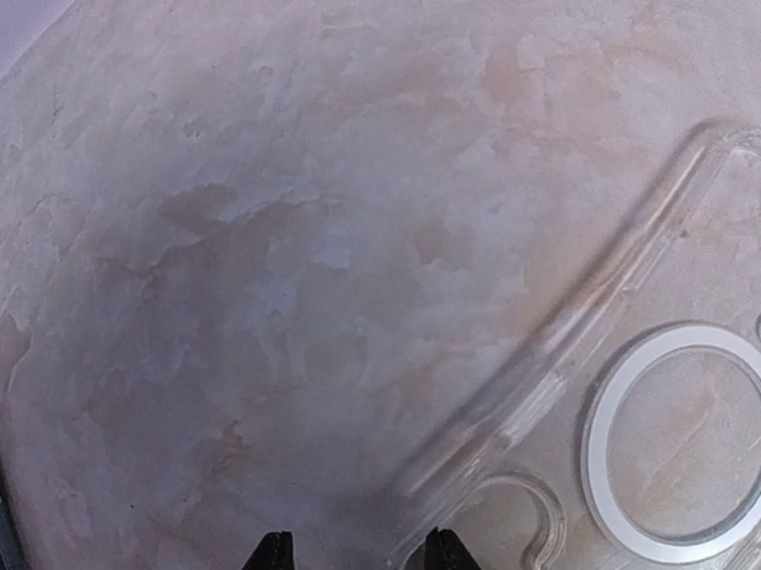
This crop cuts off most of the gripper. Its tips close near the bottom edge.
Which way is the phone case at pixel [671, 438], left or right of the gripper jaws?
right
